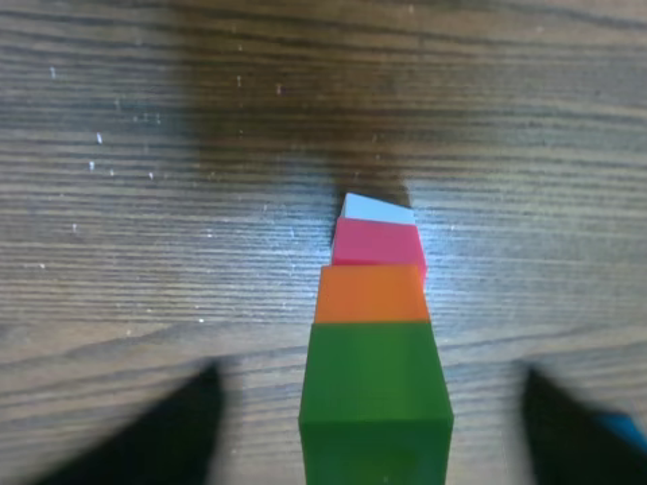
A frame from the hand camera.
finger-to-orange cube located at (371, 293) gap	0.8 inches
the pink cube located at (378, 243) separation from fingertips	1.7 inches
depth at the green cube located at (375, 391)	3.1 inches
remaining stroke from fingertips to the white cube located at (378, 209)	3.0 inches
